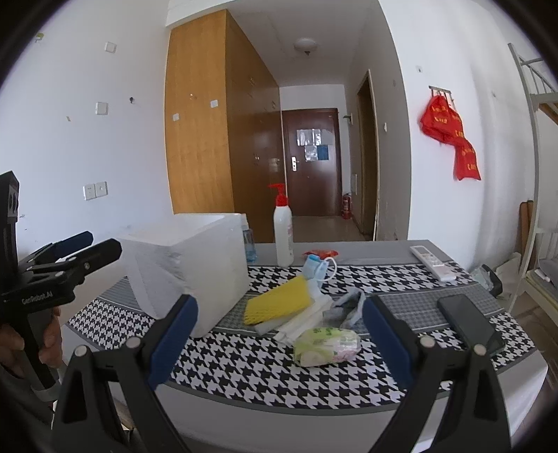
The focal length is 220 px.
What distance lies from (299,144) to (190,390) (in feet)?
13.041

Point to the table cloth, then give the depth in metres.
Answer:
(244, 363), 0.245 metres

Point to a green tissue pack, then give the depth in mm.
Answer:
[327,347], 231 mm

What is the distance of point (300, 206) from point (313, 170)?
0.729m

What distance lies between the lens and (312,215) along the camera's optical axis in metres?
4.079

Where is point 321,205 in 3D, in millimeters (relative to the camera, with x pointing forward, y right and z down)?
(3986, 796, -392)

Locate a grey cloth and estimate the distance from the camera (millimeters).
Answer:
[348, 307], 304 millimeters

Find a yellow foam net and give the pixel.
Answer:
[277, 301]

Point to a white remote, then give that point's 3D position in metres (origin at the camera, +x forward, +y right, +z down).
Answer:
[432,263], at (0.413, 0.367, 0.083)

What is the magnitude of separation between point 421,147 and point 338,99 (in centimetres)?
289.3

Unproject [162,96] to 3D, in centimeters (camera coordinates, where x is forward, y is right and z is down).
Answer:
(138.4, -98.8, -112.2)

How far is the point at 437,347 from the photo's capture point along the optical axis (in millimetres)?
55

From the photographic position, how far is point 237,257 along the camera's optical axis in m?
0.386

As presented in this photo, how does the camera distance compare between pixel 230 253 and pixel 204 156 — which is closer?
pixel 230 253

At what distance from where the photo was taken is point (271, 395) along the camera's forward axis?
19.3cm

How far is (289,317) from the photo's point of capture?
31.6cm

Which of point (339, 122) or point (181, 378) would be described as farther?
point (339, 122)

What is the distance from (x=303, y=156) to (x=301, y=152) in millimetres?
94

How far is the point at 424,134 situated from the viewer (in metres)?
1.101

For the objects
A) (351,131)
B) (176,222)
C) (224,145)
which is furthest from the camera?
(351,131)

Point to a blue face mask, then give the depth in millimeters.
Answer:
(314, 266), 356 millimeters

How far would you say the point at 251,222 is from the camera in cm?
200.8

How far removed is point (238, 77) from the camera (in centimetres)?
155.0
